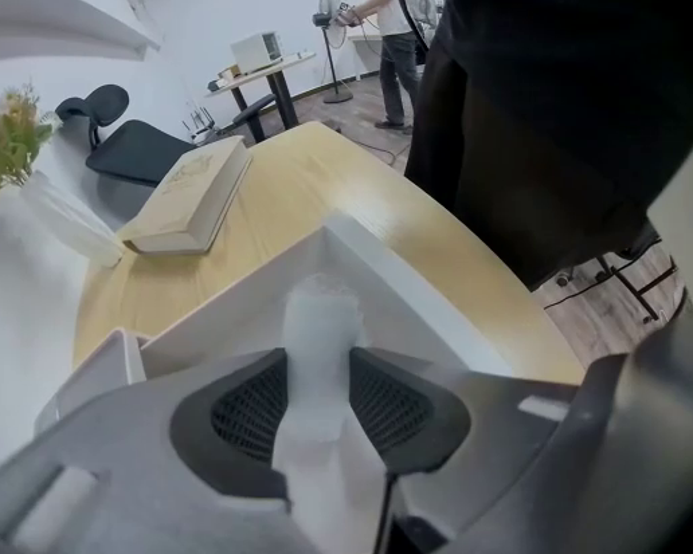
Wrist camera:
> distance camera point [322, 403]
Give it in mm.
105
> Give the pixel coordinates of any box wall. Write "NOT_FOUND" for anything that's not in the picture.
[434, 302]
